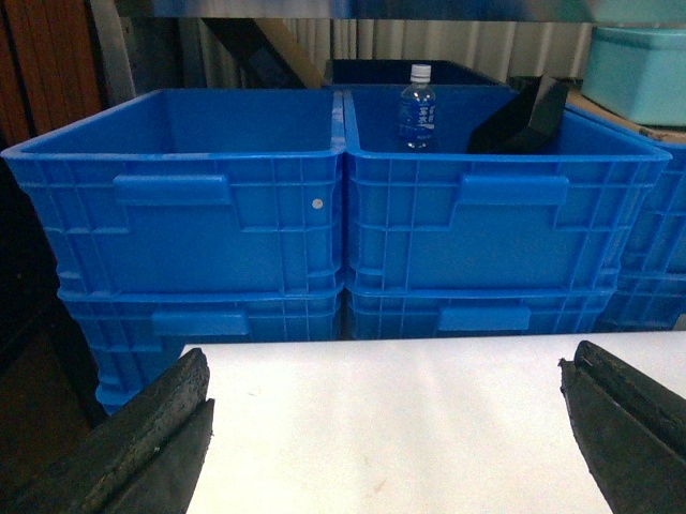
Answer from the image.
[INFO] camera range to the spot at [338, 282]: 18.8 inches
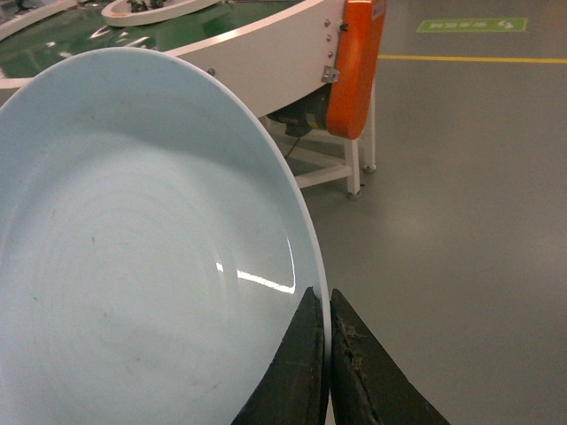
[INFO] camera range to the spot at [149, 197]: 5.3 inches
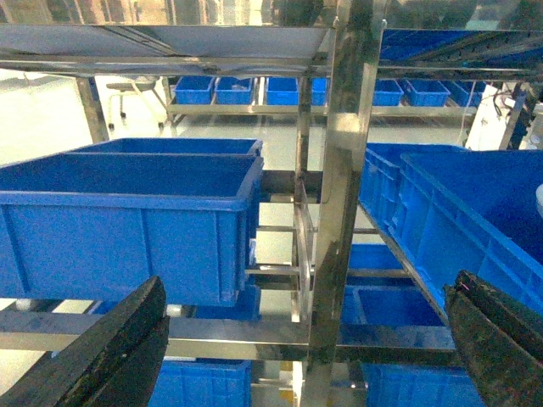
[INFO] camera range to the spot at [0, 195]: 17.4 inches
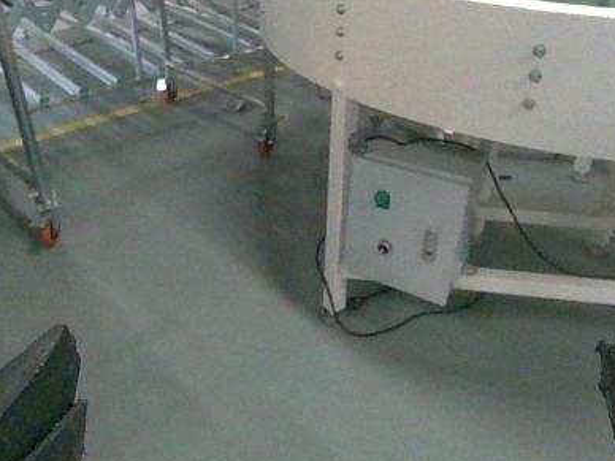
[INFO] camera range to the spot at [332, 40]: 49.3 inches
